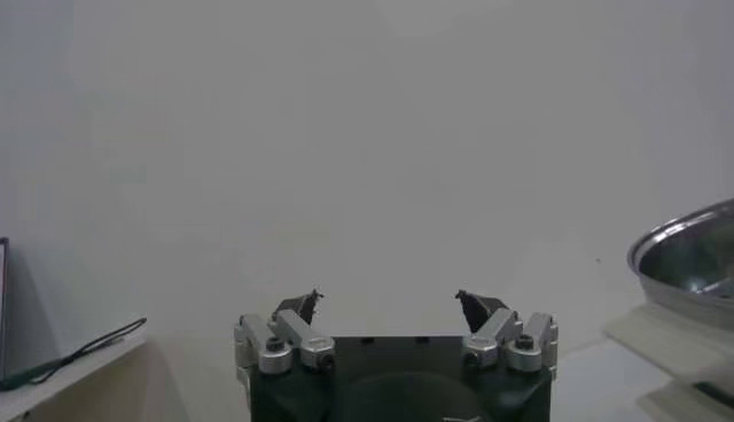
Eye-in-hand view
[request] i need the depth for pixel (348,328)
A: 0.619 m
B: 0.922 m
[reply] A
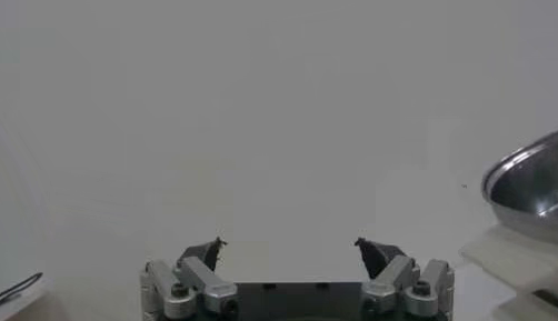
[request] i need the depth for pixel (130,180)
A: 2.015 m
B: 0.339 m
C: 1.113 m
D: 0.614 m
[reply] D
